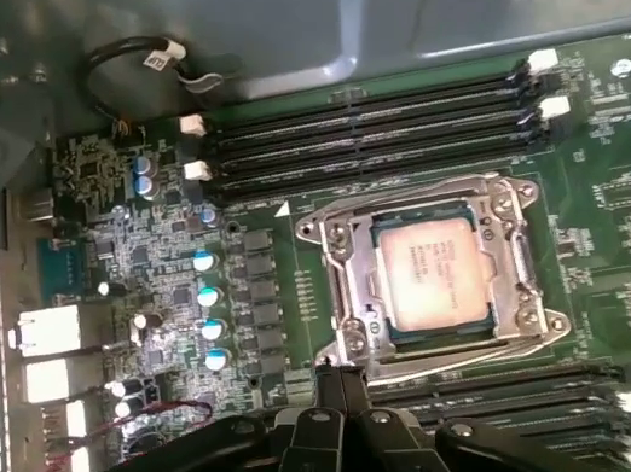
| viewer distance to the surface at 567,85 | 0.21 meters |
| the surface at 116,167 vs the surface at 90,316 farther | the surface at 116,167 |
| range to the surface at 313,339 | 0.20 meters |
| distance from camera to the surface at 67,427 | 0.19 meters |
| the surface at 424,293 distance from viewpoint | 0.19 meters |
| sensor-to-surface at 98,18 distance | 0.15 meters |
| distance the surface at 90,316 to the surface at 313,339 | 0.09 meters |
